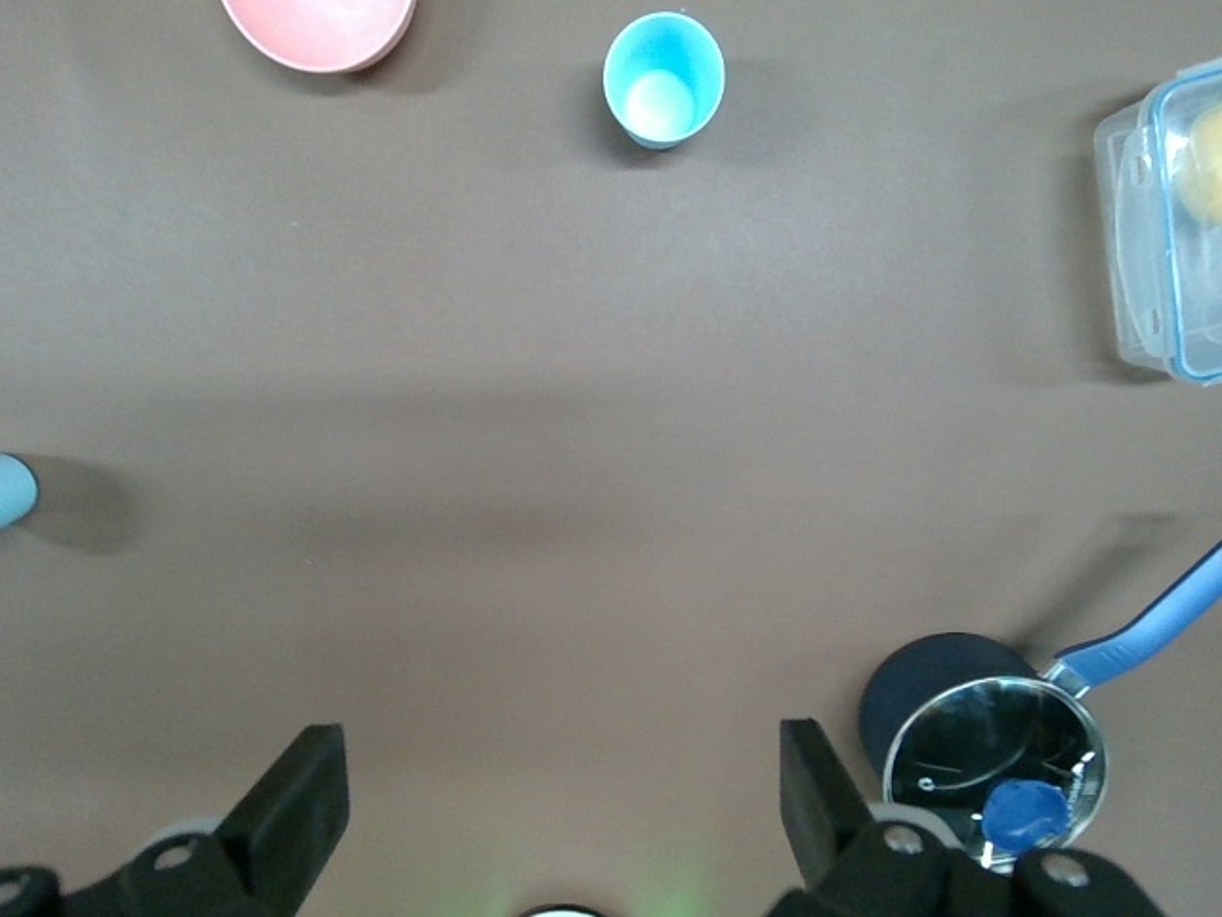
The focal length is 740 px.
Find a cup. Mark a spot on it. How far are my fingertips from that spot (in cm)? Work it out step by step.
Where the fingertips would meet: pixel (567, 730), depth ~ 16.4 cm
Cup: pixel (20, 488), depth ~ 59.7 cm
Forward = object depth - fingertip depth = 59.7 - 16.4 = 43.3 cm
Right of the fingertips ~ -47.6 cm
Down from the fingertips ~ -3.8 cm
Total distance = sqrt(forward**2 + right**2 + down**2) = sqrt(43.3**2 + (-47.6)**2 + (-3.8)**2) = 64.5 cm
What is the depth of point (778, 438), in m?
0.602
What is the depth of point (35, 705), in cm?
67.1
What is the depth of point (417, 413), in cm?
60.6
